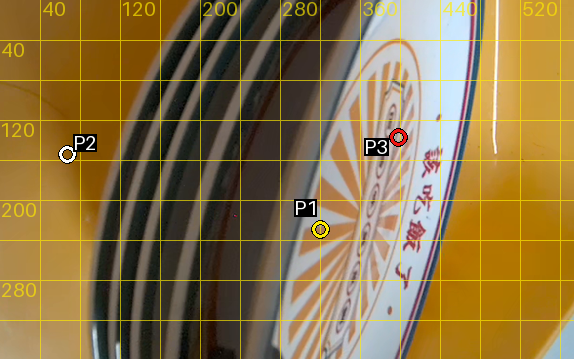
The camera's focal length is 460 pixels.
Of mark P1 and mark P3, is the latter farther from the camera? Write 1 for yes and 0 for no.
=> 1
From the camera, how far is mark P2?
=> 13.0 cm
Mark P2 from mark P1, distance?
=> 7.8 cm
